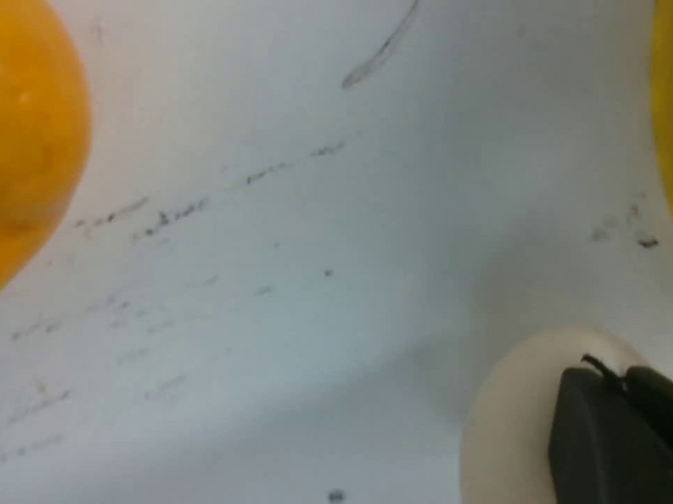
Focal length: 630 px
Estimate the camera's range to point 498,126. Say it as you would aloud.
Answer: Fifteen centimetres.
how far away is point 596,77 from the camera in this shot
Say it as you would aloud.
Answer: Fifteen centimetres.
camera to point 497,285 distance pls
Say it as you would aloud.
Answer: Sixteen centimetres.
